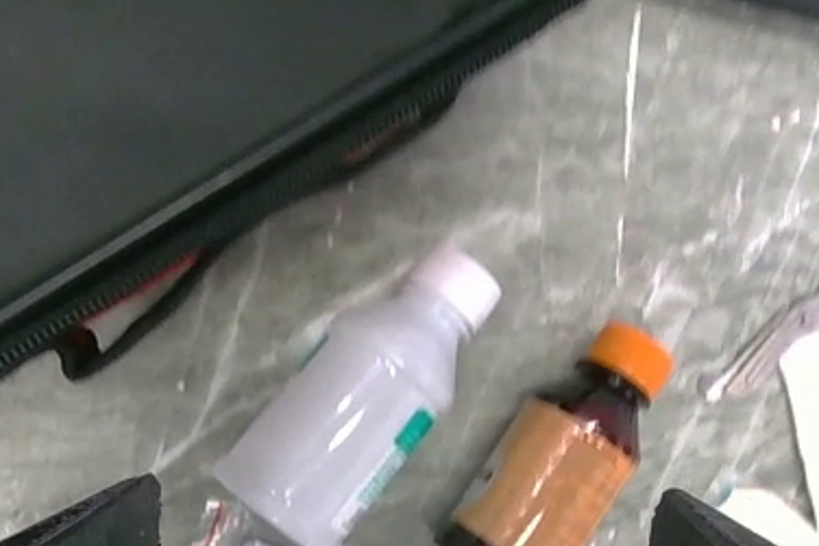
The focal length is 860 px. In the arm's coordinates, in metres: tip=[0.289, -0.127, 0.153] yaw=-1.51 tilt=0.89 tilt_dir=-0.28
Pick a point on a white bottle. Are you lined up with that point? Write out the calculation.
White bottle: pixel (356, 405)
Where the gripper would land if lowered straight down: (281, 441)
Error right in the image ≈ 0.021 m
Error up in the image ≈ 0.011 m
Image right, in the arm's axes = (cos(yaw), sin(yaw)) = (cos(-1.51), sin(-1.51)) = (0.061, -0.998)
Image up, in the arm's axes = (-sin(yaw), cos(yaw)) = (0.998, 0.061)
Move = error right × image right + error up × image up = 0.021 × (0.061, -0.998) + 0.011 × (0.998, 0.061) = (0.012, -0.020) m
Goal = tip + move = (0.289, -0.127) + (0.012, -0.020) = (0.301, -0.147) m
Length of the move = √(0.012² + (-0.020)²) = 0.023 m
Lined up (within 0.02 m)? 0.023 ≥ 0.02, so no
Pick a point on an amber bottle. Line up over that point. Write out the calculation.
Amber bottle: pixel (552, 470)
Where the gripper would land if lowered straight down: (281, 441)
Error right in the image ≈ 0.086 m
Error up in the image ≈ -0.011 m
Image right, in the arm's axes = (cos(yaw), sin(yaw)) = (cos(-1.51), sin(-1.51)) = (0.061, -0.998)
Image up, in the arm's axes = (-sin(yaw), cos(yaw)) = (0.998, 0.061)
Move = error right × image right + error up × image up = 0.086 × (0.061, -0.998) + (-0.011) × (0.998, 0.061) = (-0.006, -0.086) m
Goal = tip + move = (0.289, -0.127) + (-0.006, -0.086) = (0.283, -0.213) m
Length of the move = √((-0.006)² + (-0.086)²) = 0.086 m
Lined up to begin with (within 0.02 m)? 0.086 ≥ 0.02, so no
